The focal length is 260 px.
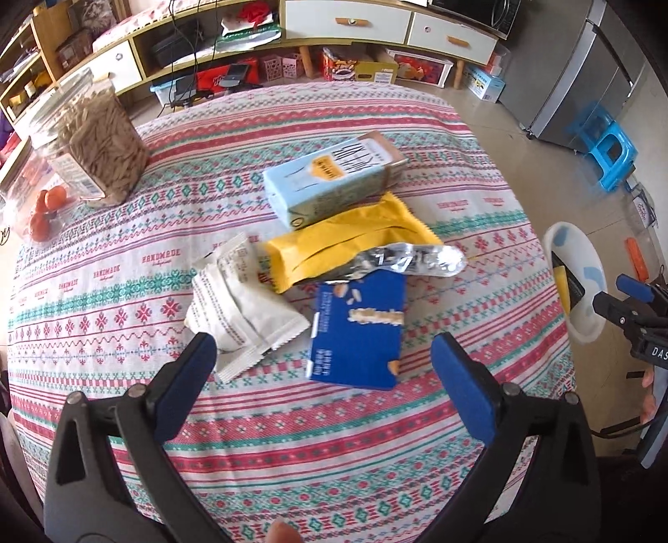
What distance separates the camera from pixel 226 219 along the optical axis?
0.707 feet

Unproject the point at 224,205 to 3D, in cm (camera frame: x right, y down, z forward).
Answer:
(-9.0, -5.3, 22.2)

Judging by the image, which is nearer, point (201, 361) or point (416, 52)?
point (201, 361)

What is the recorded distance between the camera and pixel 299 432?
0.15 m

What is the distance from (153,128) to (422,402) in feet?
1.42

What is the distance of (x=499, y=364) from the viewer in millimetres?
172

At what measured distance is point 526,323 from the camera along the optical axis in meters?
0.19

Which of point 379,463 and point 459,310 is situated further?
point 459,310

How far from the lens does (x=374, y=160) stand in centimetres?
20.4

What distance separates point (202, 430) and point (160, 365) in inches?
2.31

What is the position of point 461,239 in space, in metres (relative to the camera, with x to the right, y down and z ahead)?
(0.132, -0.022, 0.219)

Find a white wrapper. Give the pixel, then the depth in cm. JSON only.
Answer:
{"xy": [238, 309], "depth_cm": 16.5}

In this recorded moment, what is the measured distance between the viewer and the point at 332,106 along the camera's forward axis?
0.29 meters

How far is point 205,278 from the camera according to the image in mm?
177

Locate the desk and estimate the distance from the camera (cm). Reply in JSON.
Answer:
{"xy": [292, 439], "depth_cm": 14.9}

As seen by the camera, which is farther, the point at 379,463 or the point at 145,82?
the point at 145,82

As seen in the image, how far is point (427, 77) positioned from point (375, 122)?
1.04 m

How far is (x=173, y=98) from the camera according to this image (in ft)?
2.23
